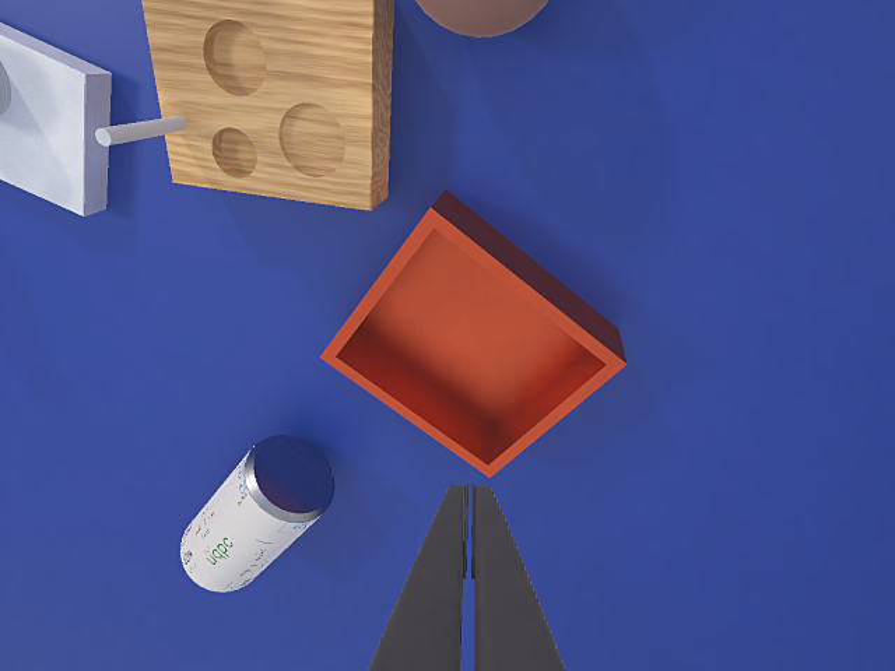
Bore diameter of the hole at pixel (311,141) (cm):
3
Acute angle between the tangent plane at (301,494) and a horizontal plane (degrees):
90
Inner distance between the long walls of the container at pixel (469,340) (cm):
10
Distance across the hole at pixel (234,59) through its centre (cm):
3
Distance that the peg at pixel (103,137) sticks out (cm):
5
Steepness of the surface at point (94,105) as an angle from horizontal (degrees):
90
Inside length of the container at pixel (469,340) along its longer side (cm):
11
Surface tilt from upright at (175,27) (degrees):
90
